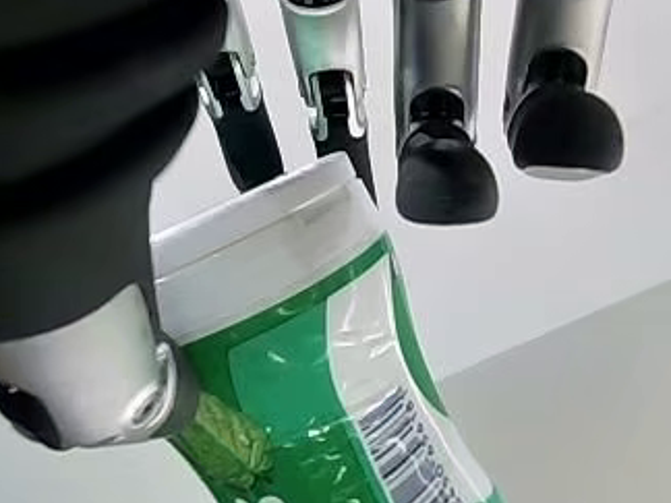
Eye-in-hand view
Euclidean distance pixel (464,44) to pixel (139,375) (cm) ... 9.5
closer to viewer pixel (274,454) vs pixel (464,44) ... pixel (274,454)
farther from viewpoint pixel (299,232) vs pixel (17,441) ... pixel (17,441)
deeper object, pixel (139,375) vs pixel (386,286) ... pixel (386,286)
